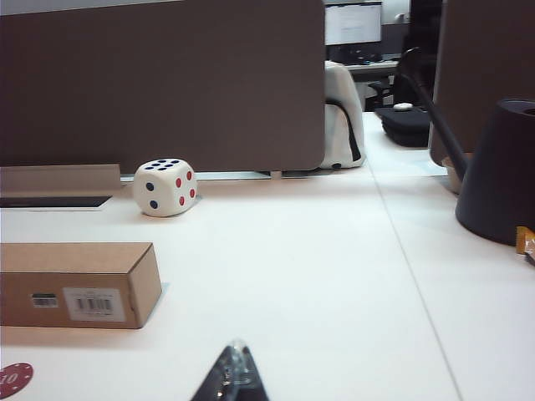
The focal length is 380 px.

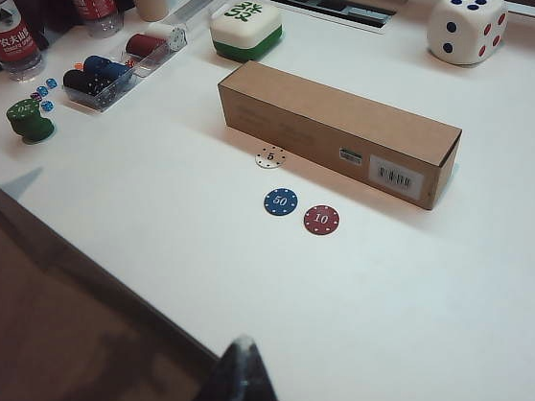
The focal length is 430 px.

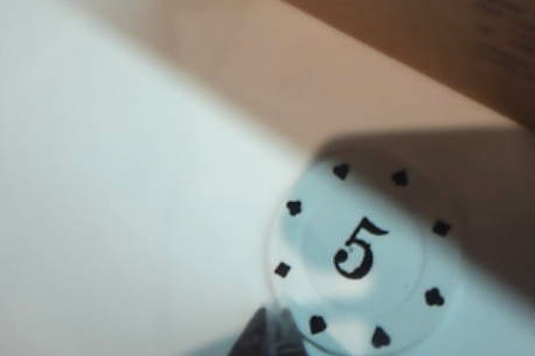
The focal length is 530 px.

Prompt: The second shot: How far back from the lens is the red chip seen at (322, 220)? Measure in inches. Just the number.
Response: 18.6

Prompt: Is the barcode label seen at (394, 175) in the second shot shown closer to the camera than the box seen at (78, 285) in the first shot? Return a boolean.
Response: False

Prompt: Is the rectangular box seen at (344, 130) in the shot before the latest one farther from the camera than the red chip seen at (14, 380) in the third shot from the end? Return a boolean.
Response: True

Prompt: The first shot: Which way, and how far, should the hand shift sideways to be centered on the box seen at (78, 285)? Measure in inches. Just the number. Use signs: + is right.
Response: -7.4

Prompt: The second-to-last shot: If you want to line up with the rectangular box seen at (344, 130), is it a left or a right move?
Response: right

